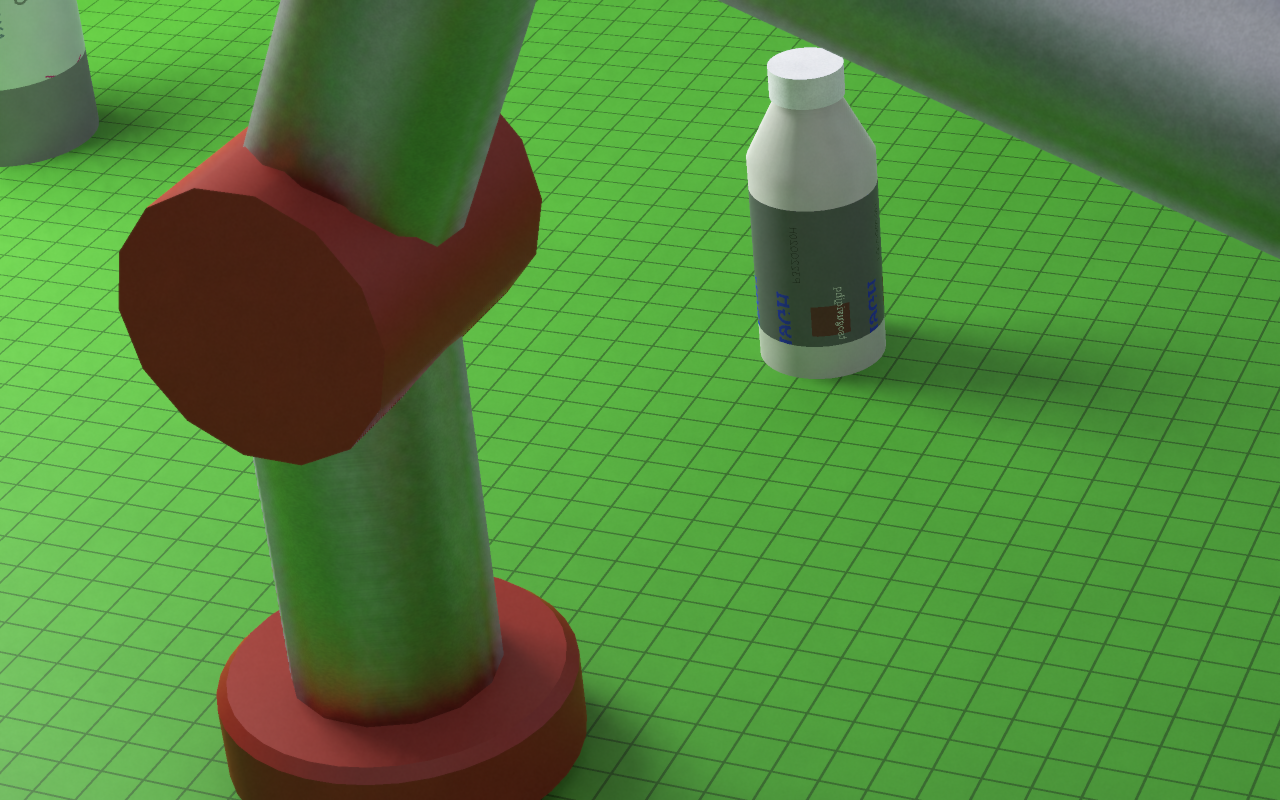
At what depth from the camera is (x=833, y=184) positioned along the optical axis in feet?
3.98

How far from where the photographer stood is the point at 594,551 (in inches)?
45.70

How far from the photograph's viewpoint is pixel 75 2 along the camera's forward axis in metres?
1.50

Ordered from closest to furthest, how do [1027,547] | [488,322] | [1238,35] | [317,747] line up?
[1238,35], [317,747], [1027,547], [488,322]

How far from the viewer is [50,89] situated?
148.7 centimetres

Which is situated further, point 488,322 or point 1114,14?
point 488,322

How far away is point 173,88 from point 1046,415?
548mm

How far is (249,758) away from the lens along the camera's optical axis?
1018 mm

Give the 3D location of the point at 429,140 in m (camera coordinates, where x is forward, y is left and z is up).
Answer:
(0.899, 0.061, 0.075)

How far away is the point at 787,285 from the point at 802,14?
448mm

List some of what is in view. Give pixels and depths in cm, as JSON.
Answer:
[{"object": "bottle", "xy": [815, 223], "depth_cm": 122.1}]

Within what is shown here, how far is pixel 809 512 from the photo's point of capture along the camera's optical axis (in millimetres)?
1171

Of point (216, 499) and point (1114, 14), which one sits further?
point (216, 499)

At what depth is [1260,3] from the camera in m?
0.74

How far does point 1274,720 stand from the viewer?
103.7 cm

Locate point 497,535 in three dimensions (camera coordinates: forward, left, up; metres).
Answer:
(1.176, 0.054, -0.051)

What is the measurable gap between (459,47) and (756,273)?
391 millimetres

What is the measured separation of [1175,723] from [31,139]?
2.281ft
